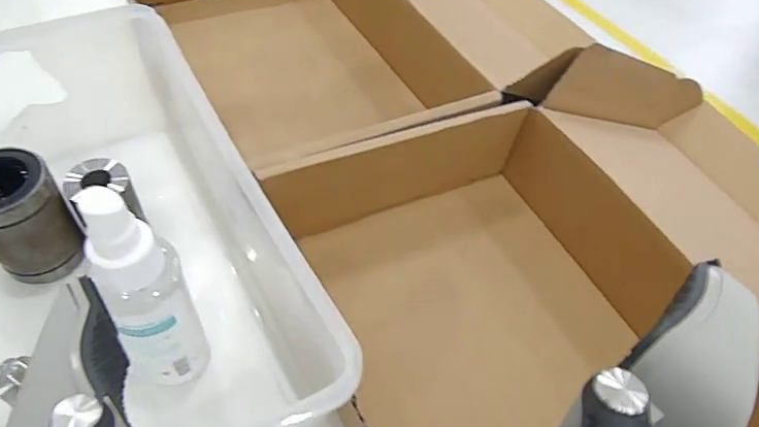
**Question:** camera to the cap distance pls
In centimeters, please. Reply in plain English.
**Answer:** Somewhere near 19.7 cm.

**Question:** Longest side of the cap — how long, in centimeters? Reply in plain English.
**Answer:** Somewhere around 4.5 cm.

